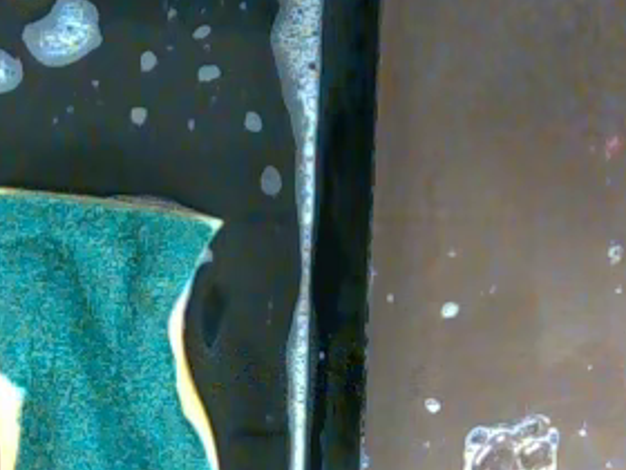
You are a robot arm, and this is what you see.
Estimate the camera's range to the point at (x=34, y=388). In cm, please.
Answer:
21.6 cm
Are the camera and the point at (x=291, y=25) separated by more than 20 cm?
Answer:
yes
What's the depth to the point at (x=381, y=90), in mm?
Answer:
262 mm
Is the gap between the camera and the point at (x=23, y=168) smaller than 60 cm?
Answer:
yes
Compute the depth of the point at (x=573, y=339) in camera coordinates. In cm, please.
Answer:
28.5 cm
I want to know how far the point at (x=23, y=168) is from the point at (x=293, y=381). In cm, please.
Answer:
11.1 cm
